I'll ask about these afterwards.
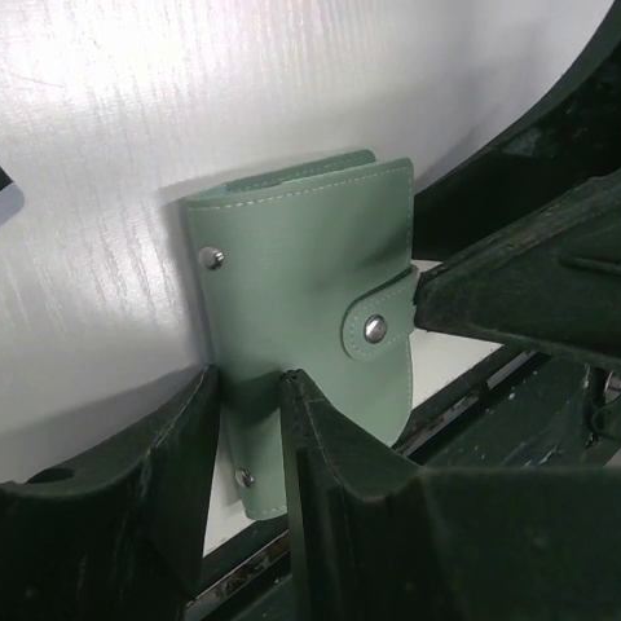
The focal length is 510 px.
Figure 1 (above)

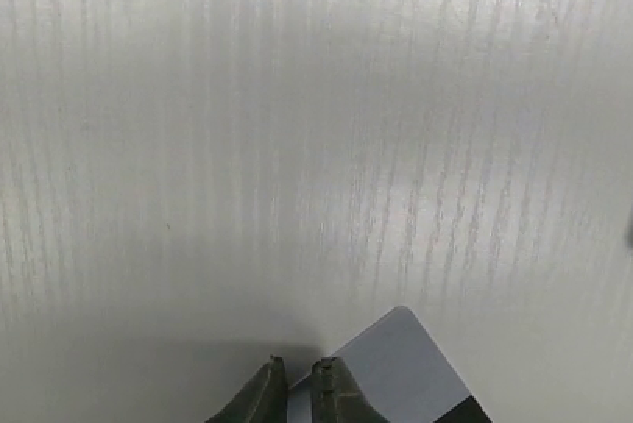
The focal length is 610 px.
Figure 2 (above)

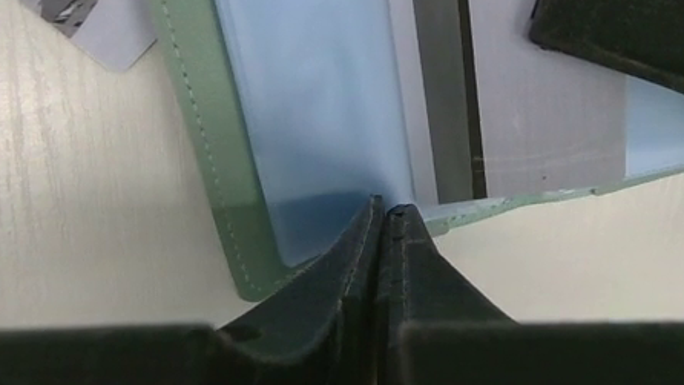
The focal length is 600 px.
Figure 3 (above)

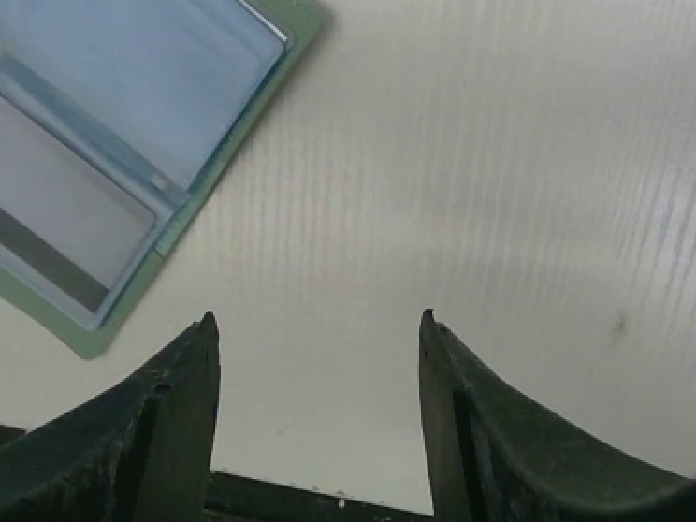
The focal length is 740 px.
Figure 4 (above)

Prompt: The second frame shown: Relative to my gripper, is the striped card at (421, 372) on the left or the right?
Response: Confirmed: right.

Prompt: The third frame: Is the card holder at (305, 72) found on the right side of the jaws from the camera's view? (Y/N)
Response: N

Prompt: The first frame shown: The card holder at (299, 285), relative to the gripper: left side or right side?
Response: Should be right.

